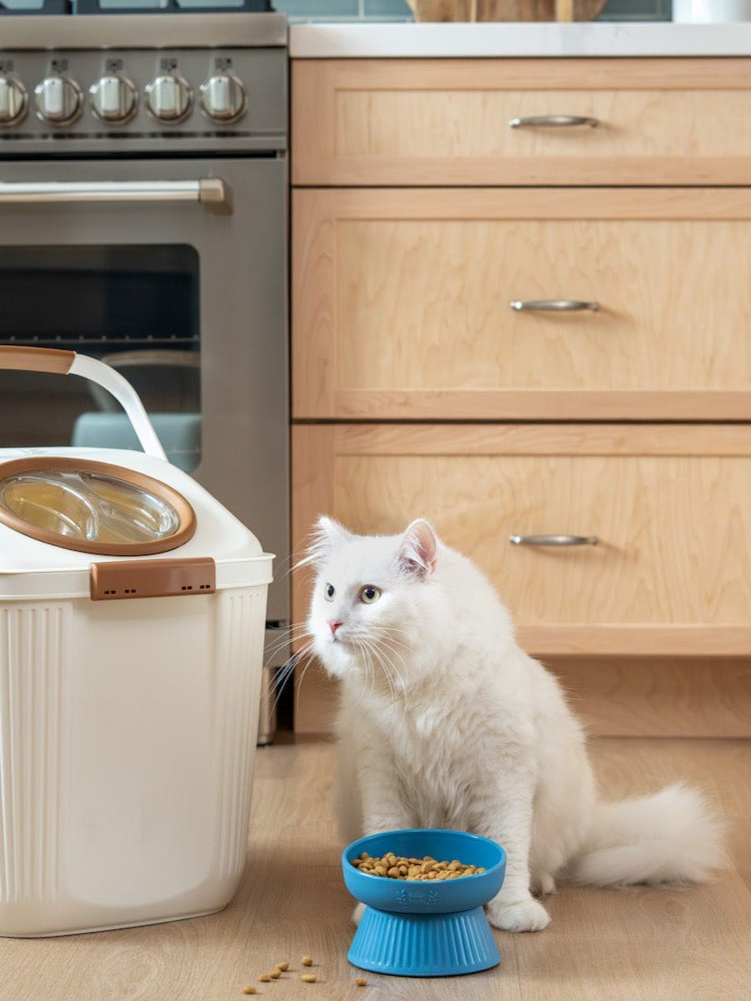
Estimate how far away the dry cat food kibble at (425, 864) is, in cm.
114.6
